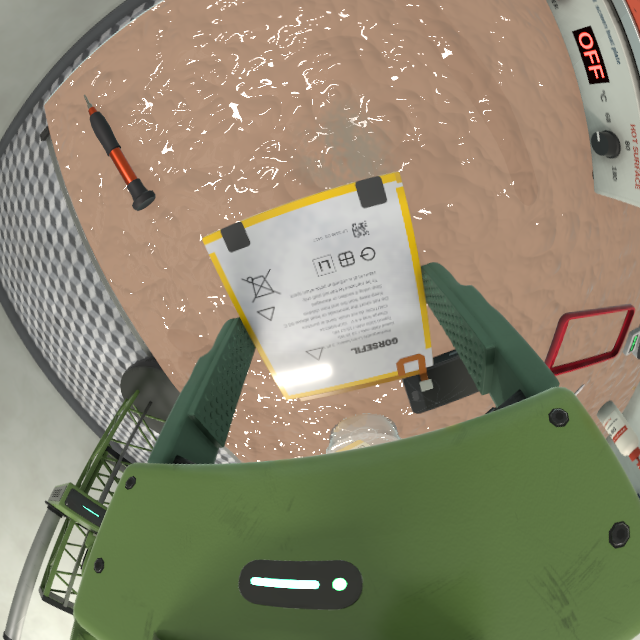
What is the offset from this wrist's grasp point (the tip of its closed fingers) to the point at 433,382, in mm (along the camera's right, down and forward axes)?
(93, 61, 81)

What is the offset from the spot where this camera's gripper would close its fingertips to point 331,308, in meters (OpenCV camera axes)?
(-0.001, 0.000, -0.003)

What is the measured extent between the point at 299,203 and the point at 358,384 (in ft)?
0.366

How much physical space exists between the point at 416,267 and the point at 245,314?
92 mm

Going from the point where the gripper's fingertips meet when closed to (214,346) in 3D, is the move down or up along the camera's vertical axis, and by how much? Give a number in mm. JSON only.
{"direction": "down", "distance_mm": 19}

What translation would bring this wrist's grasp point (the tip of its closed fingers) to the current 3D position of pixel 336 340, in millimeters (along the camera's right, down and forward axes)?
(3, 18, 7)

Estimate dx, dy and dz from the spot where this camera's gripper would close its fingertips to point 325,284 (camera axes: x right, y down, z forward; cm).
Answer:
(-0.4, -1.1, -1.0)

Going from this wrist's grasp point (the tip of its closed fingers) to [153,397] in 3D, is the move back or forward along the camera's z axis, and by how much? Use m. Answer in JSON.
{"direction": "forward", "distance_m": 0.854}

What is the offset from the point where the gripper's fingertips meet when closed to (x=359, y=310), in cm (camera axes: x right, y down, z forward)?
(1.4, 0.1, -0.3)

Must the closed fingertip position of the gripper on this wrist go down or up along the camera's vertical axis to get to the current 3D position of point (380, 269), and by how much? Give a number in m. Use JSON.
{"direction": "up", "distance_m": 0.018}

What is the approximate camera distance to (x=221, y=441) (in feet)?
0.325

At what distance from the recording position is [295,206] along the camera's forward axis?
0.382 ft

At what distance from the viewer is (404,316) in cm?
14.4

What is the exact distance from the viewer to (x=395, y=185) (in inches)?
4.33

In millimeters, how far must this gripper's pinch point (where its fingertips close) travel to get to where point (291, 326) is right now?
24

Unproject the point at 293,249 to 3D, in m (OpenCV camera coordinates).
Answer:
(-0.012, -0.033, 0.127)

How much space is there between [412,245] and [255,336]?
0.315 ft

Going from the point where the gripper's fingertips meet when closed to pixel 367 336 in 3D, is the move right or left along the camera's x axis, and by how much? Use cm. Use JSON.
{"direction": "right", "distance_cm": 1.9}

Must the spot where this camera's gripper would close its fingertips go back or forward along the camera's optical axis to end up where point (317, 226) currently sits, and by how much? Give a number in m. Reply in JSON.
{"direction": "back", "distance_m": 0.025}

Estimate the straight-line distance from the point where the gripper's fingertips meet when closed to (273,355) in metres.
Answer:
0.045
